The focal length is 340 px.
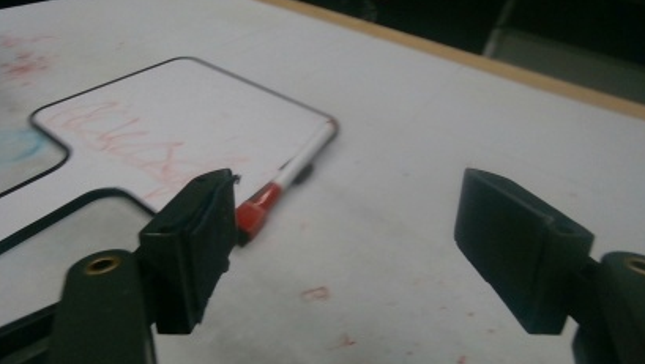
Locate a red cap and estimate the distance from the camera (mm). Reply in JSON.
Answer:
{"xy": [254, 213], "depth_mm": 200}

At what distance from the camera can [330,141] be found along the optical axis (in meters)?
0.28

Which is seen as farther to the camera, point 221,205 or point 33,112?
point 33,112

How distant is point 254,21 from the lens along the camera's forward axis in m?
0.46

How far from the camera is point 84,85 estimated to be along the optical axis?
12.20 inches

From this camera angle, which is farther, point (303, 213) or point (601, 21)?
point (601, 21)

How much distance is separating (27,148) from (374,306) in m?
0.26

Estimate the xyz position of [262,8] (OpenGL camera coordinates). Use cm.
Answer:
(-8.8, 25.5, -50.0)

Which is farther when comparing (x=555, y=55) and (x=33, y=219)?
(x=555, y=55)

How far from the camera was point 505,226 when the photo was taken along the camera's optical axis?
3.19 inches

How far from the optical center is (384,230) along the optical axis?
8.47 inches

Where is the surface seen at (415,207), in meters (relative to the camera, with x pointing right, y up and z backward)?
(0.063, -0.017, -0.233)

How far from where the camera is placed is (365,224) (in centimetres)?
21.7

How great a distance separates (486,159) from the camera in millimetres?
278

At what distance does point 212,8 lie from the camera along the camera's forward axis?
0.48 metres

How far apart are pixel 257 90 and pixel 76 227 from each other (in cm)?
18.8

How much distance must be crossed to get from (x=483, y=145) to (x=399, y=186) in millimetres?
100

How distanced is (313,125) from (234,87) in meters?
0.09
